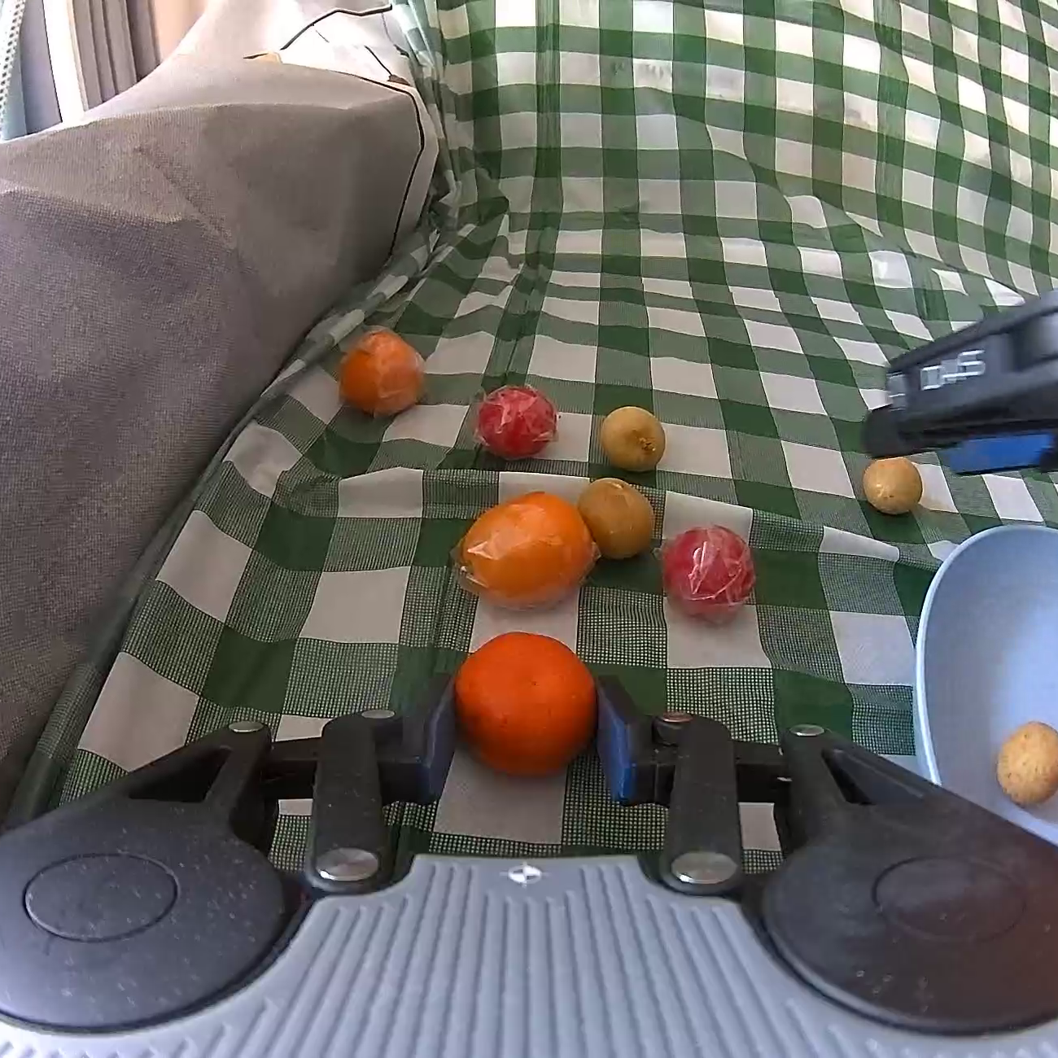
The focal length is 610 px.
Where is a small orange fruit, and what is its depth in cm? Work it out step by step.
Pixel: (381, 376)
Edges: (357, 408), (408, 344)
Span in pixels = √((408 - 357)² + (408 - 344)²) = 82 px
Real span ≈ 3.6 cm
Depth = focal length · real span / span in pixels = 610 · 3.6 / 82 = 26.8 cm
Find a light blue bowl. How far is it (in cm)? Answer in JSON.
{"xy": [1032, 626], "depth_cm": 17.7}
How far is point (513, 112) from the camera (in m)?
0.396
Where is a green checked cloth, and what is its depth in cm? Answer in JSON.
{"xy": [697, 215], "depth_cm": 40.5}
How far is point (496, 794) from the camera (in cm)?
14.8
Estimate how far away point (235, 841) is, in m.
0.060
